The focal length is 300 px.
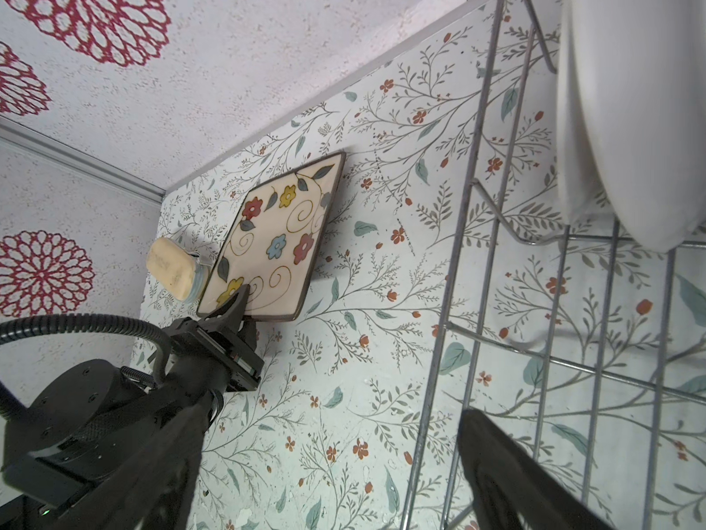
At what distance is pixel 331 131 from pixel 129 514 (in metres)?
0.424

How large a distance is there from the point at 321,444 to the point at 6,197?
2.398 ft

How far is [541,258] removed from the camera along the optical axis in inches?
9.72

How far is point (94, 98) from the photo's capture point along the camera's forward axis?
1.571 feet

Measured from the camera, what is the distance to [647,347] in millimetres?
204

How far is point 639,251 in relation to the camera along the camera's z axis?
0.713 feet

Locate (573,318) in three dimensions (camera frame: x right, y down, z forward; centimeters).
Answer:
(15.9, 3.6, 22.7)

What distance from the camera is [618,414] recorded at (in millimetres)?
204

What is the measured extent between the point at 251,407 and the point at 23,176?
651 millimetres

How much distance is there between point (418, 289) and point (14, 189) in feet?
2.563

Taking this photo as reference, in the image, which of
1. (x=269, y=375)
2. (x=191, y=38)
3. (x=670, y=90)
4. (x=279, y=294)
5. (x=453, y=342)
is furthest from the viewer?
(x=191, y=38)

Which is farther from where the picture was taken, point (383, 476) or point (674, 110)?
point (383, 476)

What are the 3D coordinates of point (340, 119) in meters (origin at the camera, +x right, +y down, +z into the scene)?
(-0.019, -0.192, 0.413)

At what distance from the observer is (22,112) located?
0.499 meters

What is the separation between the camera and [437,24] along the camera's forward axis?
0.374 m

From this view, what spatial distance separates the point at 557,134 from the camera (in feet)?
0.434

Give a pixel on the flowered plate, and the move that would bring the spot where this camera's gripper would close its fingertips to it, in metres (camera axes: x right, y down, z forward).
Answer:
[279, 239], offset (-0.090, -0.080, 0.287)
